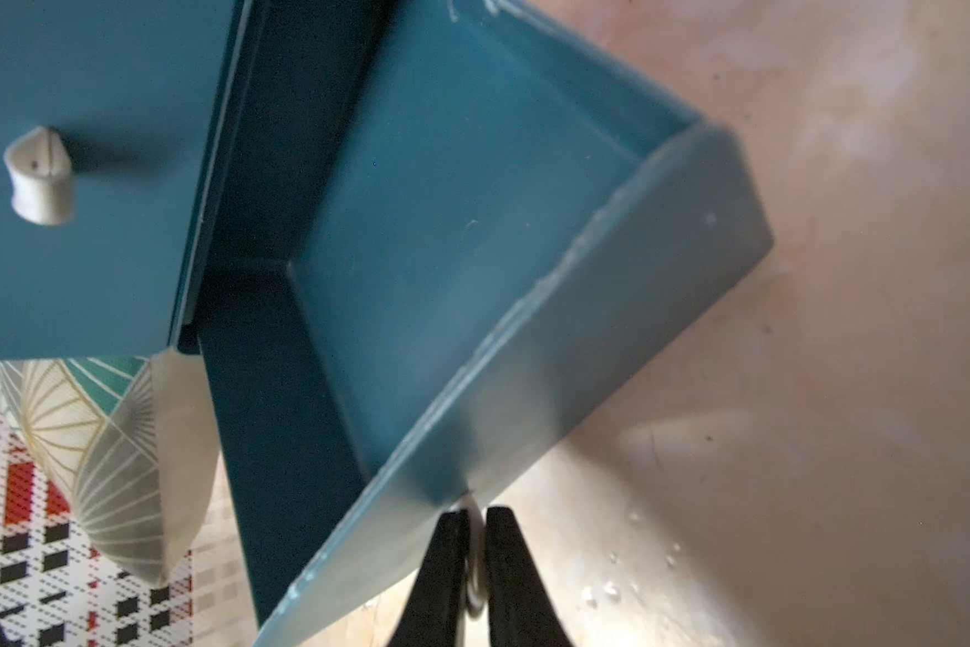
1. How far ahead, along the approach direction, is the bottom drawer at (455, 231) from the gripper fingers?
about 0.066 m
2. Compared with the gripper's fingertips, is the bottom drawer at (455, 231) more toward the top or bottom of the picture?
top
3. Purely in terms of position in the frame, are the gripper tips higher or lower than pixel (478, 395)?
lower
